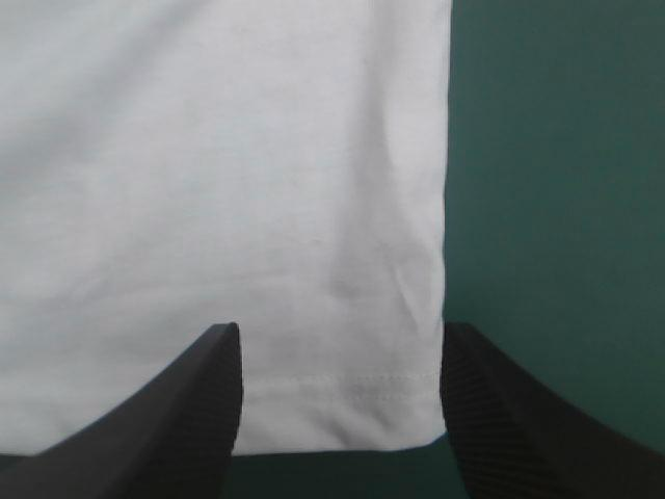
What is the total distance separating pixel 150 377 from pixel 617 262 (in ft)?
0.537

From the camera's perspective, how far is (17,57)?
0.170 metres

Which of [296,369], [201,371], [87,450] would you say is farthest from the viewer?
[296,369]

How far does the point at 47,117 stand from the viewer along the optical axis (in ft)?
0.575

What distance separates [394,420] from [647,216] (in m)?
0.110

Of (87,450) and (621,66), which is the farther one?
(621,66)

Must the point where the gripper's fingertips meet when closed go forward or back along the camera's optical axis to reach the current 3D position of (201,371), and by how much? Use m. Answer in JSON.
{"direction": "back", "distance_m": 0.028}

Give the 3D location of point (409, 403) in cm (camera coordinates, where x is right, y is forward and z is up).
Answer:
(2.7, 17.4, -6.0)

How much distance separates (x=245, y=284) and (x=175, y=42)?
87 mm

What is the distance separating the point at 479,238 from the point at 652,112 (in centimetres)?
7.3

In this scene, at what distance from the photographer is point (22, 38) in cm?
17.0

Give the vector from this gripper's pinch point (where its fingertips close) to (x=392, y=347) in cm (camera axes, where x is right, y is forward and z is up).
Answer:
(1.9, 5.3, -1.0)

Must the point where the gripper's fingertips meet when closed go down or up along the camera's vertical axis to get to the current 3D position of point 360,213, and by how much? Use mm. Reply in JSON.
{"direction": "up", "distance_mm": 36}

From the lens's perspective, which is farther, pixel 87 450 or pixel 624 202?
pixel 624 202

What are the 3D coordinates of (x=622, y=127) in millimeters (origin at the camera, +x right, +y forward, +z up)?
(100, 178, 34)

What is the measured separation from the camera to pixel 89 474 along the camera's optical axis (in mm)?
64

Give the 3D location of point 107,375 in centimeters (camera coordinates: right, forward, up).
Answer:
(-7.6, 17.5, -5.1)

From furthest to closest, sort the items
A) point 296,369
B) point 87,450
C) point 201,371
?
point 296,369
point 201,371
point 87,450

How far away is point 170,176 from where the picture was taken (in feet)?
0.585

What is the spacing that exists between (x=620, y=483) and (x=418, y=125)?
134mm

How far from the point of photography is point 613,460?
0.220ft

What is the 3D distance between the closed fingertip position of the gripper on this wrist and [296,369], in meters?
0.057

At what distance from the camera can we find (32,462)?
6.8 cm

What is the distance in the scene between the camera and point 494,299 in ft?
0.576

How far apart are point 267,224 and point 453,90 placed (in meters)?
0.079

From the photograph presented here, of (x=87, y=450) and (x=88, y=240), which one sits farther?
(x=88, y=240)

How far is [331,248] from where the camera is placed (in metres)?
0.177
